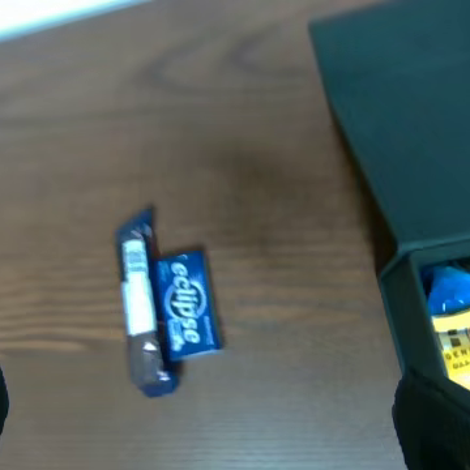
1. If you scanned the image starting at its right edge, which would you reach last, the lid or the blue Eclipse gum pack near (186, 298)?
The blue Eclipse gum pack
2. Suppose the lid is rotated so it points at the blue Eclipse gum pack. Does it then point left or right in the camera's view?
Left
